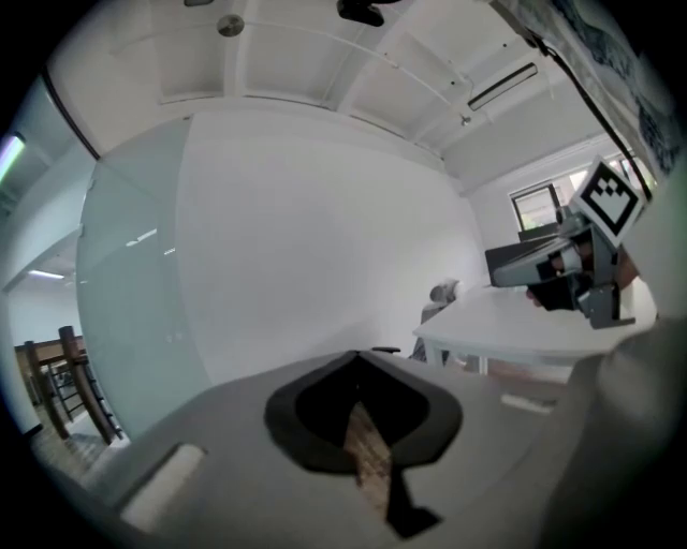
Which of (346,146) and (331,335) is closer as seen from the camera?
(331,335)

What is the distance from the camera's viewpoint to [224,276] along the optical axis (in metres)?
0.830

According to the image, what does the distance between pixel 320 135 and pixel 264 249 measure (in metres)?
1.590

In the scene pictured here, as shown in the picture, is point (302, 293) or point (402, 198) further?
point (402, 198)

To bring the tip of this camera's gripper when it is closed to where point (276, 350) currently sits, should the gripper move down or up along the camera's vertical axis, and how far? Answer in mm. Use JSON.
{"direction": "down", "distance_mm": 430}

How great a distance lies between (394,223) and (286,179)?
1074mm

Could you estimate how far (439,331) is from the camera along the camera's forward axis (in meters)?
0.561

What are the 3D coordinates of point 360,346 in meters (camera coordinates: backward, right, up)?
(-1.150, 0.084, -0.566)

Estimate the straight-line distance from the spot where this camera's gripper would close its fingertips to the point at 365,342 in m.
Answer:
1.181

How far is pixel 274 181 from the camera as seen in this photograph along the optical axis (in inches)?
41.80

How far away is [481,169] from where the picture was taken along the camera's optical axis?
8.008 ft

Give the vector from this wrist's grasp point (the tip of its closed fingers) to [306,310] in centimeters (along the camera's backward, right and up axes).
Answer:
(-91.5, -28.6, -20.0)

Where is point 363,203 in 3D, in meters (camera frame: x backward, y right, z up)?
(-1.420, 0.133, 0.635)

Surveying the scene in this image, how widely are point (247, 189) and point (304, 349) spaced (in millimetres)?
1168

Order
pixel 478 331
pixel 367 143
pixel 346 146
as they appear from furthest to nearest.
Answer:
pixel 367 143 > pixel 346 146 > pixel 478 331

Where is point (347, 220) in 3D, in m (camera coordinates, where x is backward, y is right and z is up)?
(-1.302, -0.014, 0.428)

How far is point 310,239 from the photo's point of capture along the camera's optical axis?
112.7 centimetres

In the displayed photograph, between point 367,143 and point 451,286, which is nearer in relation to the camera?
point 451,286

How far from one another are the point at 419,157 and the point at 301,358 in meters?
3.552

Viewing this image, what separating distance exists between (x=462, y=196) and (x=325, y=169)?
3052 mm

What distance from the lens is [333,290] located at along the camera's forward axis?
3.739ft

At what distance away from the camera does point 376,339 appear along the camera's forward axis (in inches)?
48.28

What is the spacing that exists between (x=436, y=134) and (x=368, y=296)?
363.3 centimetres

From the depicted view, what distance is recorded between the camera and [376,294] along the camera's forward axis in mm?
1304

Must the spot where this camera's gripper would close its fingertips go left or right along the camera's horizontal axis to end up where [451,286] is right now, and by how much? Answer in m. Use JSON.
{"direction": "right", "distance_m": 0.652}

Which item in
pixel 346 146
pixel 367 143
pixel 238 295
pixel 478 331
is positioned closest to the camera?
pixel 478 331

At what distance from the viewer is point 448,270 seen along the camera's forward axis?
75.17 inches
